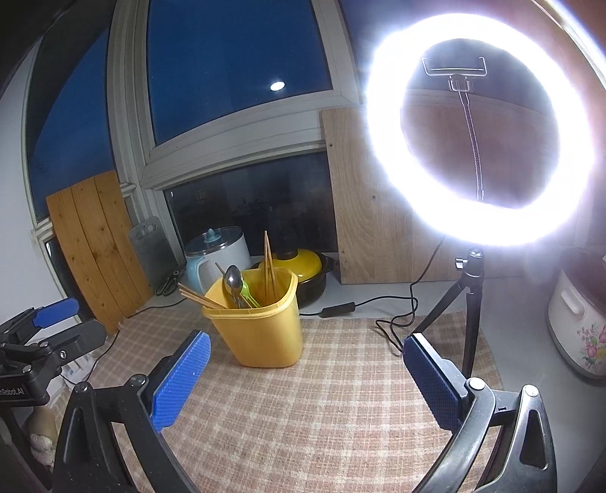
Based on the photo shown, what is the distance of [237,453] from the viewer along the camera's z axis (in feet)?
0.766

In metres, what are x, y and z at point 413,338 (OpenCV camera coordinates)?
(0.050, 0.035, 0.096)

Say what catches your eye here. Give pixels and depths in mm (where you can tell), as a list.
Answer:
- green utensil (246, 292): 399 mm
- yellow-lidded pot (299, 266): 494 mm
- rice cooker (580, 315)

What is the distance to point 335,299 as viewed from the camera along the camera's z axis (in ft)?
1.731

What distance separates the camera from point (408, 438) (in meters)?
0.219

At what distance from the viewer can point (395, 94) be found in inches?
7.92

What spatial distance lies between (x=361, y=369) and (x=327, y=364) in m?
0.058

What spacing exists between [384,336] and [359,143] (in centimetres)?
39.0

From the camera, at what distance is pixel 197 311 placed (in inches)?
21.86

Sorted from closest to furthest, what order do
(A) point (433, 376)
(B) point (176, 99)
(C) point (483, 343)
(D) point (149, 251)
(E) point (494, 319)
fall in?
(A) point (433, 376)
(C) point (483, 343)
(E) point (494, 319)
(B) point (176, 99)
(D) point (149, 251)

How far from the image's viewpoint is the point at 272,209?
2.176 ft

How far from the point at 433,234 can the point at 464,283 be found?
0.253m

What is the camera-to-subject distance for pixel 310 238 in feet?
2.246

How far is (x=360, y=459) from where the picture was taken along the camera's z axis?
210mm

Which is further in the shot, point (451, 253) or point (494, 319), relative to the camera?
point (451, 253)

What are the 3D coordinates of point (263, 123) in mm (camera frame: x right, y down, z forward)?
(-102, -338, 483)

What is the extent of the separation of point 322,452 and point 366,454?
0.056 metres

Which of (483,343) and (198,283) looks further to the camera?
(198,283)
